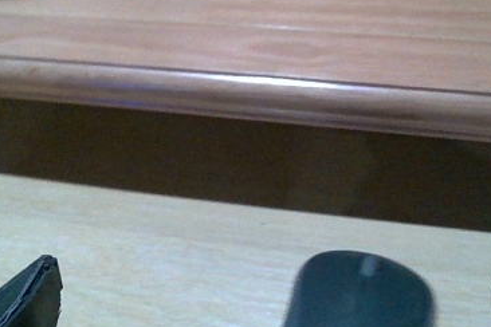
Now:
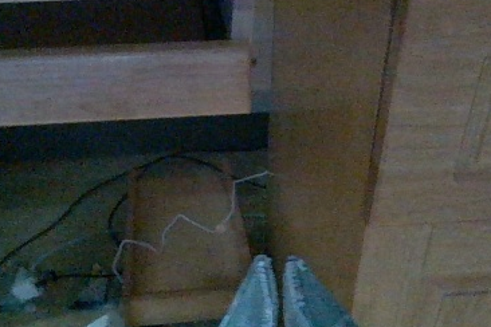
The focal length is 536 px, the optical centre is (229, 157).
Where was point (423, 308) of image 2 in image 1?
out of view
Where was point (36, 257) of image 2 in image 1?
hidden
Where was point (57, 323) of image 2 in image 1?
hidden
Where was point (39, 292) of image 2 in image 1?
hidden
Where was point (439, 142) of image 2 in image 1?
out of view
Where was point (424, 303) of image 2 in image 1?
out of view
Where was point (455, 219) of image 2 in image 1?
out of view
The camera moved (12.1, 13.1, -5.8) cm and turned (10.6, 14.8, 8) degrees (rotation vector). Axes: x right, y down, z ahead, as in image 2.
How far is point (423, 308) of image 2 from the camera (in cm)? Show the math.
In image 1: out of view, so can't triangulate
Estimated depth ≈ 51.3 cm
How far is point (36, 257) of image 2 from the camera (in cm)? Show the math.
In image 1: hidden, so can't triangulate
Estimated depth ≈ 130.8 cm
